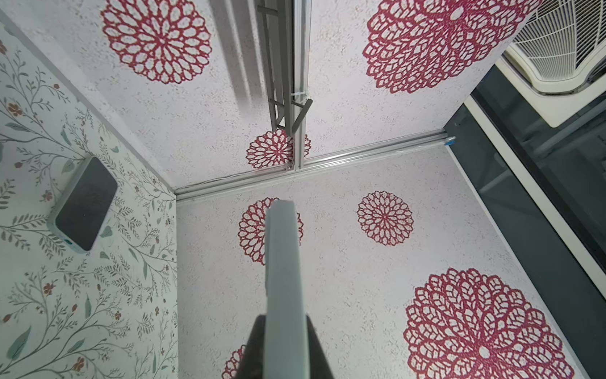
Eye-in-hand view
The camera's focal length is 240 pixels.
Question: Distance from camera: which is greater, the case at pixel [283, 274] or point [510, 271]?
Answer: point [510, 271]

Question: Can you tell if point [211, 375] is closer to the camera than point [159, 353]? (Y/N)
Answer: N.

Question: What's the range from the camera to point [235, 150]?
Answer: Estimated at 71 centimetres.

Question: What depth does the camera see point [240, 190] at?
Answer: Estimated at 83 centimetres.

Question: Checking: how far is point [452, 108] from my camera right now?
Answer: I'd estimate 82 centimetres.

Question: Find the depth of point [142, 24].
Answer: 38 centimetres or so.

